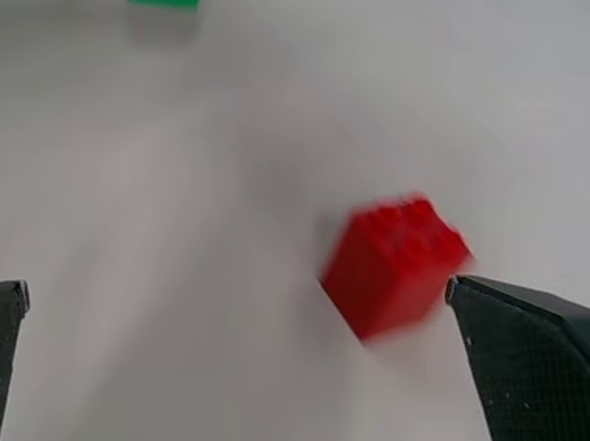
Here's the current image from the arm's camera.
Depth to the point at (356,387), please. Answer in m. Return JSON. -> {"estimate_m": 0.198}
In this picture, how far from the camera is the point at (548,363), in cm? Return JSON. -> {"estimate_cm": 8.0}
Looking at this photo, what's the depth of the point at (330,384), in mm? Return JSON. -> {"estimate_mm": 196}
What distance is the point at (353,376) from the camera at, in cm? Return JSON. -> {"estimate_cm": 20.1}
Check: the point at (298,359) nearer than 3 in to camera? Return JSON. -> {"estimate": false}
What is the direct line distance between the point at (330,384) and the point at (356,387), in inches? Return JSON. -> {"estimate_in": 0.3}
